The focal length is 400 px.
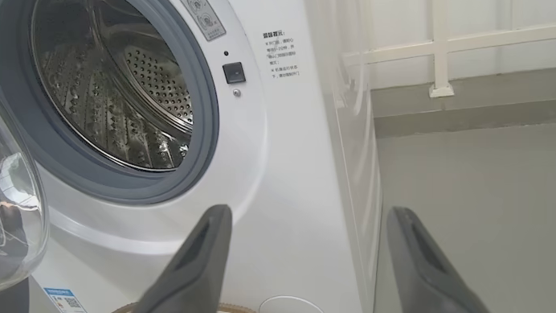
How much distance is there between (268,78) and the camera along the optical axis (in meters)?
0.417

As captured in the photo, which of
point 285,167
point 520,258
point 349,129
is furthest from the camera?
point 520,258

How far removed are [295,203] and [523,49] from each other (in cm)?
117.6

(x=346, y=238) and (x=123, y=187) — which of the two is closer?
(x=346, y=238)

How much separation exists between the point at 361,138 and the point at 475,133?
65.2 centimetres

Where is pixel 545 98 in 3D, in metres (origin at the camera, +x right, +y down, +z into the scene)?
(0.752, -0.164, 1.090)

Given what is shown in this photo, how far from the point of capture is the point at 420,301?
78 mm

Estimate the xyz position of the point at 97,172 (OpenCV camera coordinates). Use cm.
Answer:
(-27.6, 2.5, 61.4)

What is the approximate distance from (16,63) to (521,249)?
889 millimetres

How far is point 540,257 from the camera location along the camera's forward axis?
0.686 m

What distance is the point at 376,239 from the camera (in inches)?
28.91

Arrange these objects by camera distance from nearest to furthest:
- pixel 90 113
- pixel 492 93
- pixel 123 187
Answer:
pixel 123 187, pixel 90 113, pixel 492 93

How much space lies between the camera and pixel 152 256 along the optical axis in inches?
23.62

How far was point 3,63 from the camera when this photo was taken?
0.546 meters

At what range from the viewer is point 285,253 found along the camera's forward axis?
0.530 m

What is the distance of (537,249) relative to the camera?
705 millimetres

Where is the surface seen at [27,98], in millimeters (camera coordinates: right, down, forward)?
(-362, -83, 590)

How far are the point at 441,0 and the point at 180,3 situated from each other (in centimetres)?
96.0

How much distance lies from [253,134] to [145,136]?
46.7cm

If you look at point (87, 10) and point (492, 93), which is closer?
point (87, 10)

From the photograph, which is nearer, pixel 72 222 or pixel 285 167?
pixel 285 167

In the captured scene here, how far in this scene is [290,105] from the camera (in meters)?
0.424

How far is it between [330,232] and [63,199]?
1.372 ft
